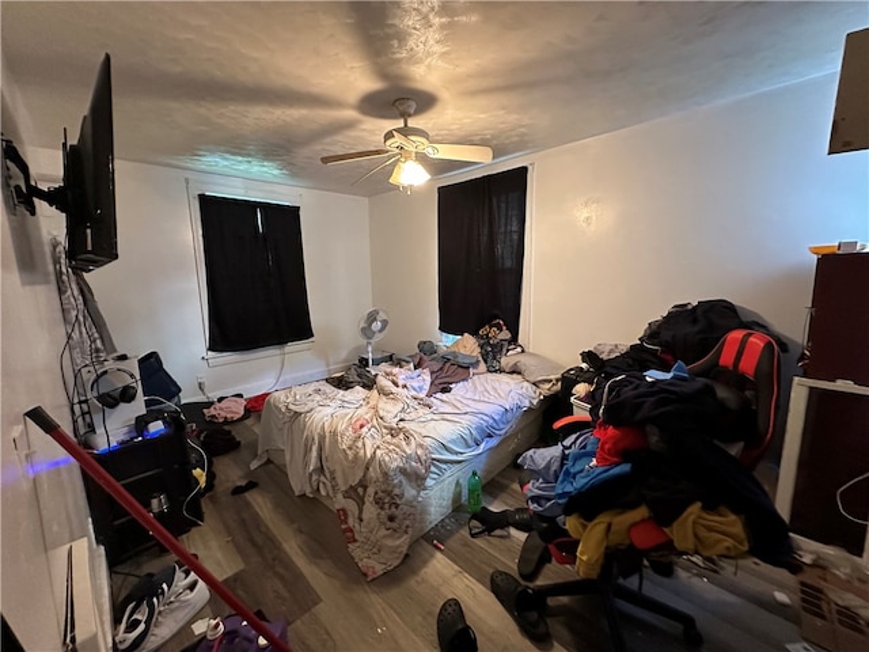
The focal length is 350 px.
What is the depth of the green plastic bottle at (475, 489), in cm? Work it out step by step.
Opposite edges: (474, 470), (474, 513)
Physical size ≈ 25.8 cm
Apparent size = 513 − 470 = 43 px
Depth = focal length × physical size ÷ apparent size = 350 × 25.8 ÷ 43 = 210.0 cm
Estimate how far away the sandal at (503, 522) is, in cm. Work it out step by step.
Opposite edges: (467, 523), (533, 517)
Physical size ≈ 37.7 cm
Apparent size = √((533 − 467)² + (523 − 517)²) = 66 px
Depth = focal length × physical size ÷ apparent size = 350 × 37.7 ÷ 66 = 199.9 cm
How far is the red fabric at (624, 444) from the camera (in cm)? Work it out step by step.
Opposite edges: (597, 444), (648, 444)
Physical size ≈ 15.8 cm
Apparent size = 648 − 597 = 51 px
Depth = focal length × physical size ÷ apparent size = 350 × 15.8 ÷ 51 = 108.4 cm
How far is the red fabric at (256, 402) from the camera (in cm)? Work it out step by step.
Opposite edges: (245, 401), (271, 393)
Physical size ≈ 28.2 cm
Apparent size = √((271 − 245)² + (401 − 393)²) = 27 px
Depth = focal length × physical size ÷ apparent size = 350 × 28.2 ÷ 27 = 365.6 cm
